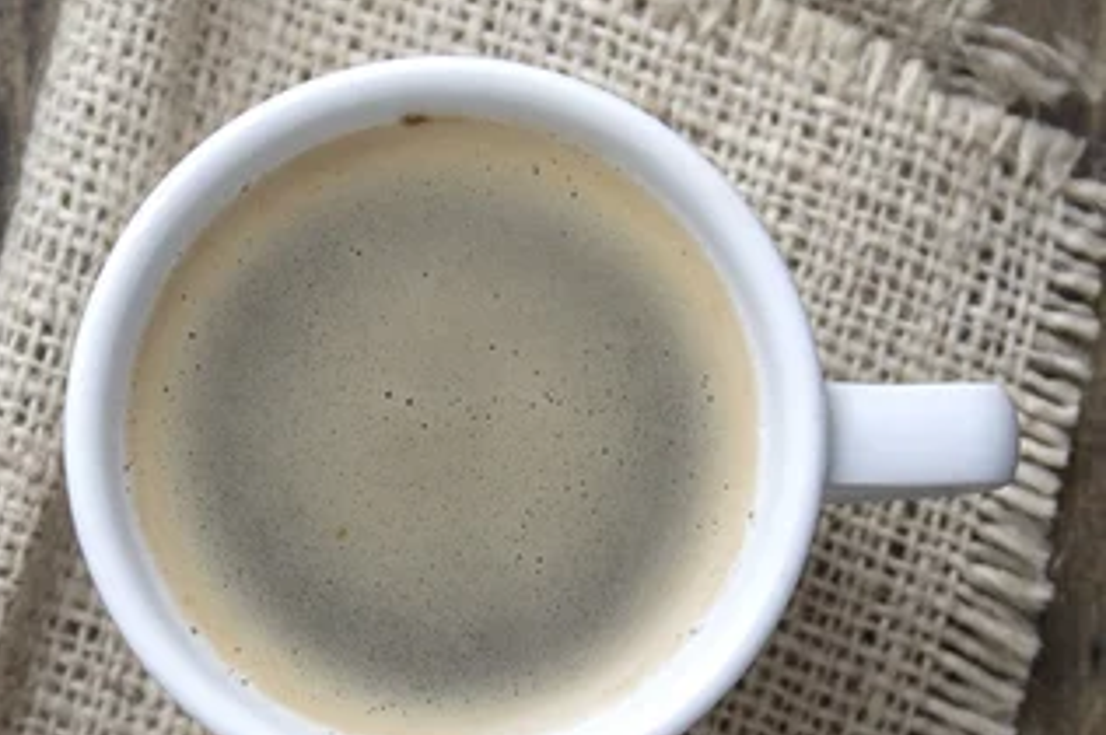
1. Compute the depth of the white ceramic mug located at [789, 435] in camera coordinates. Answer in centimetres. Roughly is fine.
43
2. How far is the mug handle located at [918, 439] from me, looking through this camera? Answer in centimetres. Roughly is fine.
43
